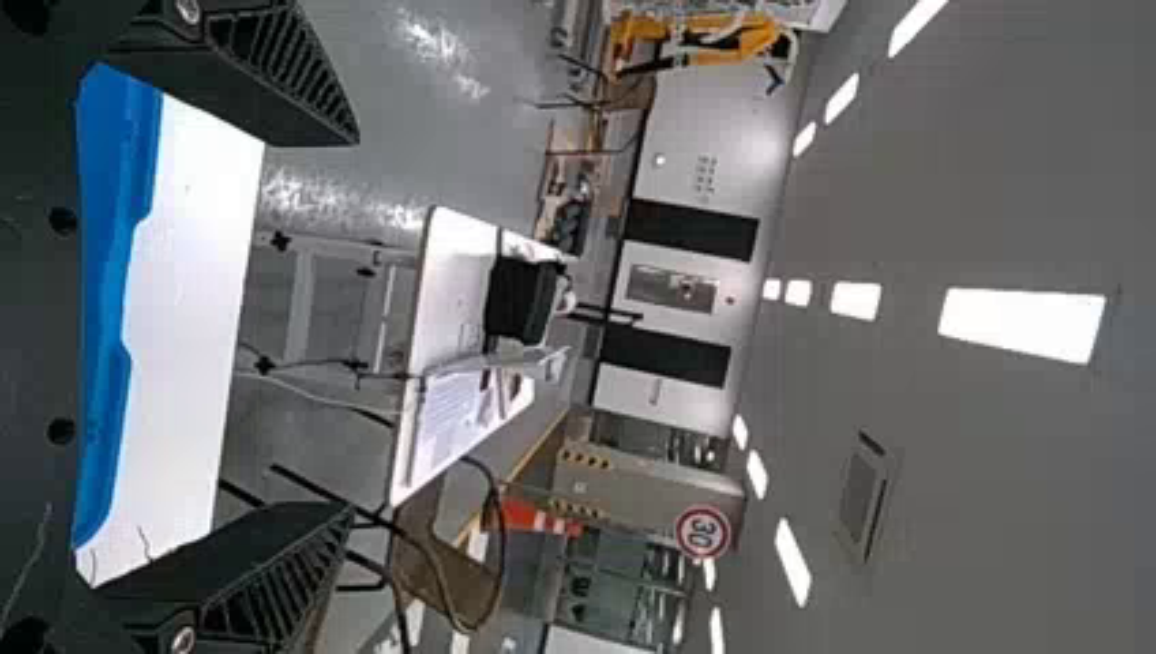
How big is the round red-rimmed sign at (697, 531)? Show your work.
Actual size: about 42.0 cm
Edges: (677, 531), (729, 531)
Apparent size = 729 - 677 = 52 px
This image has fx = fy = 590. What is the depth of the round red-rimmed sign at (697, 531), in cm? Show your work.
Depth = focal length * actual size / apparent size = 590 * 42.0 / 52 = 476.5 cm
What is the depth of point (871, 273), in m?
4.902
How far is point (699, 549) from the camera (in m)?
4.880
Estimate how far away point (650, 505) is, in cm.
804.2
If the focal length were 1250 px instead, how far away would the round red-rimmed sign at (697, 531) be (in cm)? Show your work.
Depth = focal length * actual size / apparent size = 1250 * 42.0 / 52 = 1009.6 cm
